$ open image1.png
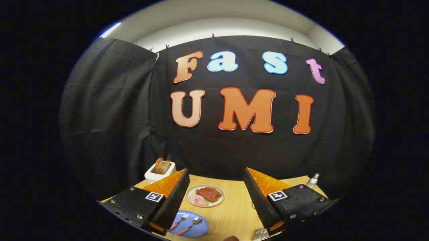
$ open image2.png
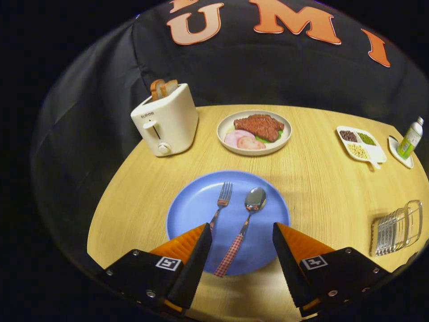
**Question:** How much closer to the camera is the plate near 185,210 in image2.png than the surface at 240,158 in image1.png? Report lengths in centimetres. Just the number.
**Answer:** 45.3

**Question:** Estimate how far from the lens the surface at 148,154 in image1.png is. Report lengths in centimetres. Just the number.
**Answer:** 86.1

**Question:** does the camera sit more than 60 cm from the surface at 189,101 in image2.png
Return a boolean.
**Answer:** False

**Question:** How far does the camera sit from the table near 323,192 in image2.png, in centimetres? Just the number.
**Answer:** 22.1

